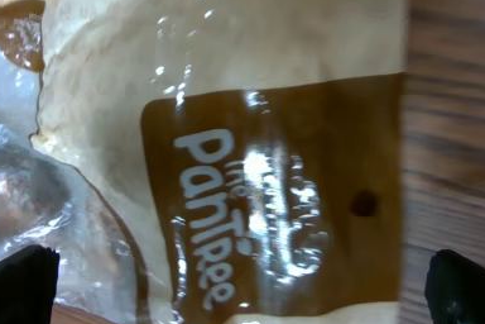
> relative position of the Pantree pouch wrt fingertips in gripper coords
Reply in plain English.
Seen from the gripper's frame, the fingertips reach the Pantree pouch by moving 0.4cm to the left, 5.3cm up and 2.6cm forward.
